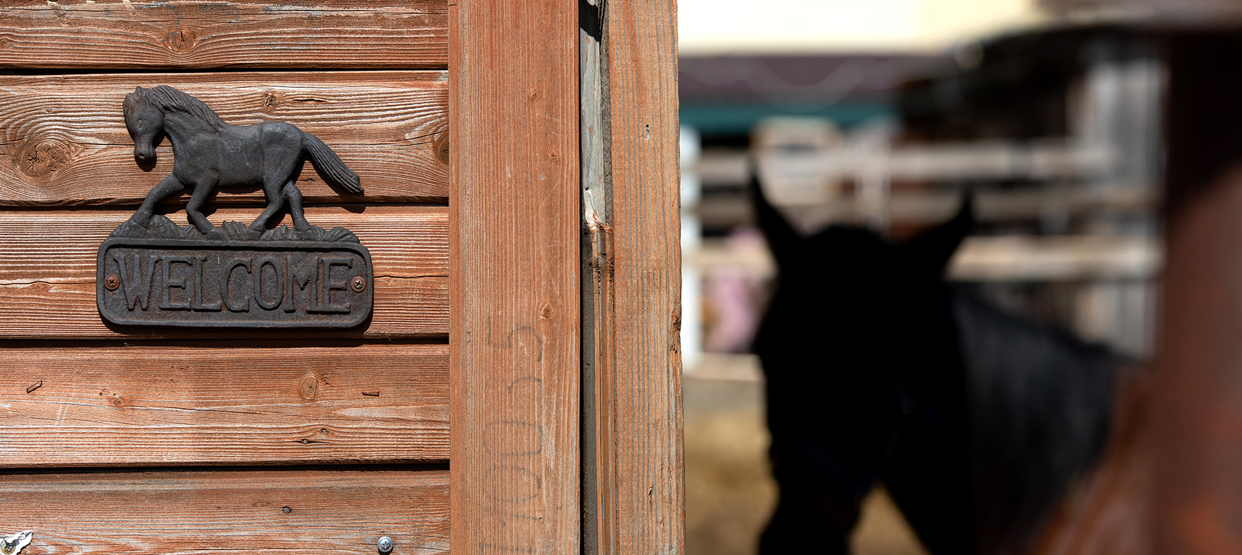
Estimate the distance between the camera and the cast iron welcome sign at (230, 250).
799 mm

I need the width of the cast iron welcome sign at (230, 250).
251 mm

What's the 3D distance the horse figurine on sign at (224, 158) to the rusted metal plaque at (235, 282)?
103 mm

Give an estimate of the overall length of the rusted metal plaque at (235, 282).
225 mm

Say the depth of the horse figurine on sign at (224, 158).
801 mm

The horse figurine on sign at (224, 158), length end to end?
200 mm

